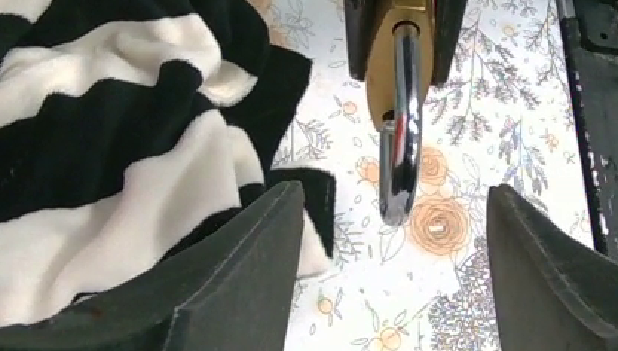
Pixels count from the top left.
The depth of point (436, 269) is 39.3 cm.
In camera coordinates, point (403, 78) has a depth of 15.3 cm.
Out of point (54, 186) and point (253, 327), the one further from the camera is point (54, 186).
